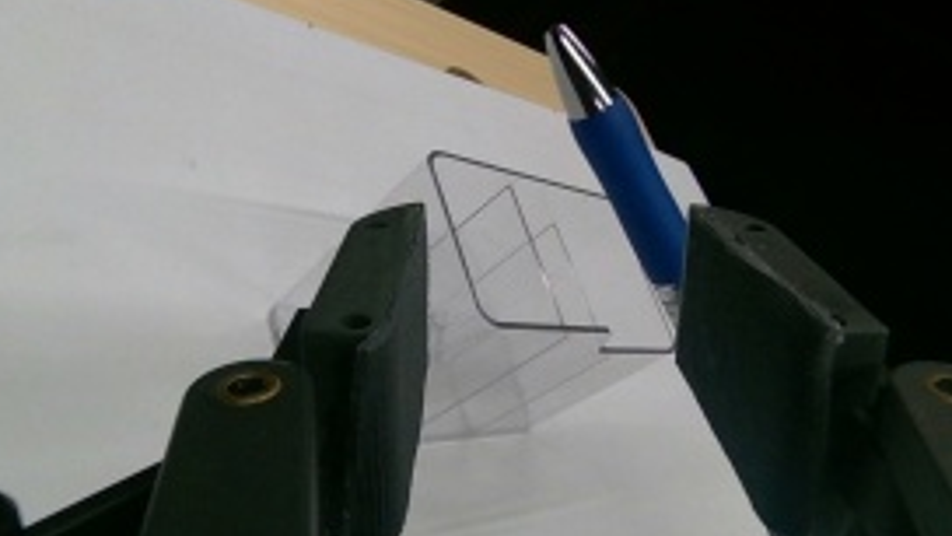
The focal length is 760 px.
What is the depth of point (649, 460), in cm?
41.3
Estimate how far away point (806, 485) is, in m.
0.082
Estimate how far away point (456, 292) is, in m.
0.220
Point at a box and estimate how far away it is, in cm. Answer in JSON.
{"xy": [516, 299], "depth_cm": 26.4}
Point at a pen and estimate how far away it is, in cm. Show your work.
Pixel: (631, 176)
Edges: (595, 174), (652, 149)
Size in the image = √((652 − 595)² + (174 − 149)²) = 62 px
True size ≈ 1.2 cm
Depth = focal length × true size ÷ size in the image = 760 × 1.2 ÷ 62 = 14.7 cm
